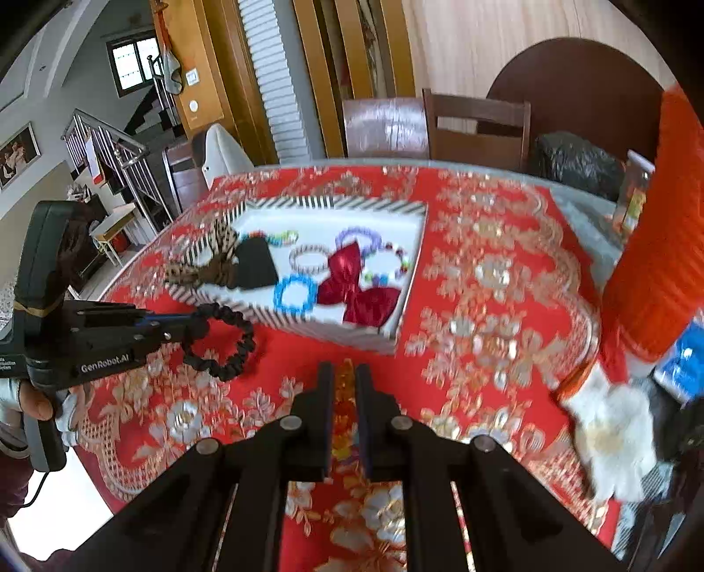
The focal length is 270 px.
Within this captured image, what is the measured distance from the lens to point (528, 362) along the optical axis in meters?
0.205

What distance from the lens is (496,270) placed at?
0.953 ft

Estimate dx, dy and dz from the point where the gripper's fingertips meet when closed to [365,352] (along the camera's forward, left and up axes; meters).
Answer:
(0.118, -0.023, -0.011)

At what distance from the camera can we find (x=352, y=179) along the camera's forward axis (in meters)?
0.532

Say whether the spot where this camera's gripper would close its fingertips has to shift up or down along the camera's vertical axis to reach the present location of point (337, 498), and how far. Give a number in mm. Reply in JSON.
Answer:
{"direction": "down", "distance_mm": 111}

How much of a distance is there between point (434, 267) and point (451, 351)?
0.118 meters

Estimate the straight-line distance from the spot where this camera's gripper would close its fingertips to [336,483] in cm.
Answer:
11.0

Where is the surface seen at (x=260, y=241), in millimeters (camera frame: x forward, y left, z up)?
(353, 109, 82)

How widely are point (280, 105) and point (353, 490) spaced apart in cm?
135.3

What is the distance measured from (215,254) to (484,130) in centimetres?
110.1

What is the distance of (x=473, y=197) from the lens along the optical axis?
0.418 metres

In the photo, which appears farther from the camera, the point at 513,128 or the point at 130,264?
the point at 513,128

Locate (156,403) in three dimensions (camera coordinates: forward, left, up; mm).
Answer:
(236, 206, -115)

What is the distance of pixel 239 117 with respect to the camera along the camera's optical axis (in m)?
1.007

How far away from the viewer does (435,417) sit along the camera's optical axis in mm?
194

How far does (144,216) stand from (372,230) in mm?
2566

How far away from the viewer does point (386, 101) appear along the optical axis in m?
0.800

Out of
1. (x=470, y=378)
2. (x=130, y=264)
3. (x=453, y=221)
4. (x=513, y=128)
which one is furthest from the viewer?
(x=513, y=128)

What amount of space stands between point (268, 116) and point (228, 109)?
20.1cm

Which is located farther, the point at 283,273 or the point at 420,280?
the point at 283,273

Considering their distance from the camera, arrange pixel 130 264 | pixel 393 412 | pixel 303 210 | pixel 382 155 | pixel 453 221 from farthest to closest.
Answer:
pixel 382 155 → pixel 130 264 → pixel 303 210 → pixel 453 221 → pixel 393 412

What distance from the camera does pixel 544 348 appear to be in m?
0.209

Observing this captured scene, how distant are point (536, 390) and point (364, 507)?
177 mm

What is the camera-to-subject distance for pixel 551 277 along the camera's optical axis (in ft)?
0.870

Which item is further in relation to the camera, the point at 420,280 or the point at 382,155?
the point at 382,155

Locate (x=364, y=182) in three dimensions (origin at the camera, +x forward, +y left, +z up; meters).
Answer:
(0.510, -0.050, 0.241)

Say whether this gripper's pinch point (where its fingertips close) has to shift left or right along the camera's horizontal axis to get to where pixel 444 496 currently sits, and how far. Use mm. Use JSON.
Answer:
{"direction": "right", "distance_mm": 24}
